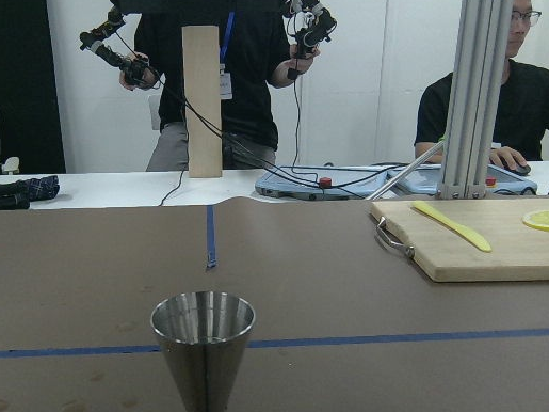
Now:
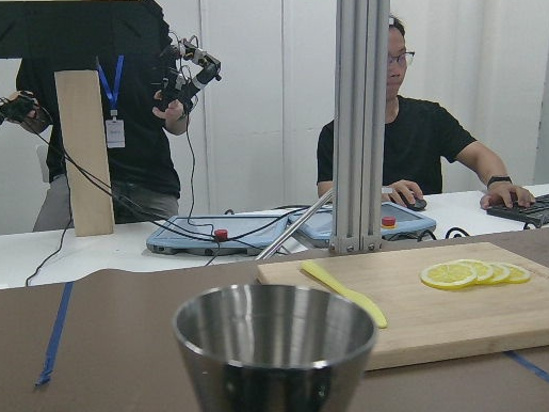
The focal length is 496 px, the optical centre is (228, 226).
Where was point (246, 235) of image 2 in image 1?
[349, 184]
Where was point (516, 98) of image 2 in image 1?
out of view
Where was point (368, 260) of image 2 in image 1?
[473, 205]
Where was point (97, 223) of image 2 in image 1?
[208, 166]
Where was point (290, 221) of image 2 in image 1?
[390, 175]
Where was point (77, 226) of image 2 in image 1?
[191, 168]
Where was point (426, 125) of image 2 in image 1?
[536, 90]
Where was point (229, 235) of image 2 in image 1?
[333, 183]
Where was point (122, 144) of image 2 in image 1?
[229, 96]
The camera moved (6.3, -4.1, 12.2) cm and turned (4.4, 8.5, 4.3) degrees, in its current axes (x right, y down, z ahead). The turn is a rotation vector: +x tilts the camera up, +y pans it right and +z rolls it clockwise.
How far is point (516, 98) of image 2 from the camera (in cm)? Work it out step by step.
In image 1: out of view, so can't triangulate
Depth by eye ≈ 231.8 cm
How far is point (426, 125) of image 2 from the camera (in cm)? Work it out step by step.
In image 1: (536, 90)
Lens distortion: small
Corrected for the turn = (536, 90) rotated by (-4.4, -8.5, -4.3) degrees = (429, 121)
Shift in y = 121 − 125 = -4 px, too small to triangulate
Depth by eye ≈ 165.5 cm
